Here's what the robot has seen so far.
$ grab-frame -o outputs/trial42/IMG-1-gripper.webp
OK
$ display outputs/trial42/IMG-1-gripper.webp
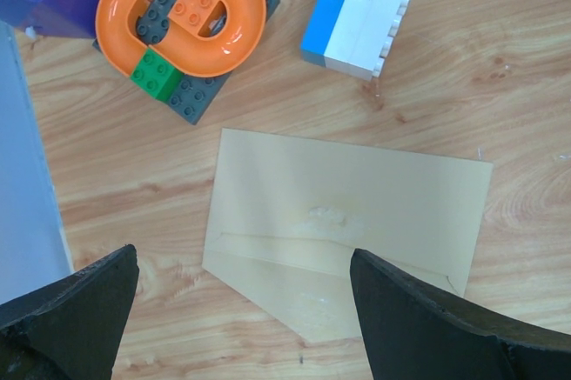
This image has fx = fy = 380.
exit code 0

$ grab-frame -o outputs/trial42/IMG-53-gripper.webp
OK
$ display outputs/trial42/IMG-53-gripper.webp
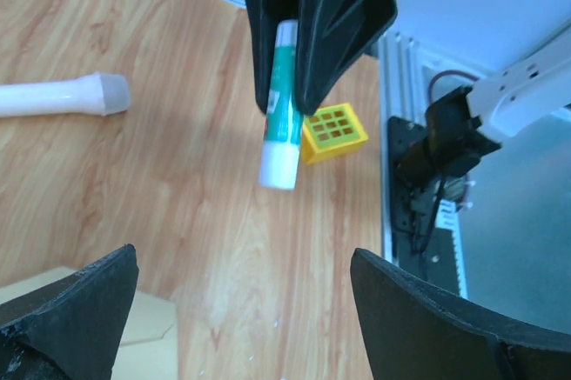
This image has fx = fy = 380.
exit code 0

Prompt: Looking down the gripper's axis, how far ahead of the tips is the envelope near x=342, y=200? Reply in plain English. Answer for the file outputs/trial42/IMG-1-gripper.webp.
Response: Counting only the direction the gripper points, the envelope near x=342, y=200 is ahead of the jaw tips by 12.5 cm.

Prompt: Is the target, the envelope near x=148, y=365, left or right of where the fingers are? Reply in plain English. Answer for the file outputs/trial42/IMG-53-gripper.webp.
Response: With respect to the fingers, the envelope near x=148, y=365 is located on the left.

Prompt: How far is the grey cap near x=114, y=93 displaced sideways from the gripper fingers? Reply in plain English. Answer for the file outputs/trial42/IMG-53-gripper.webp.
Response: The left/right displacement of the grey cap near x=114, y=93 relative to the tool tip is 15.1 cm to the left.

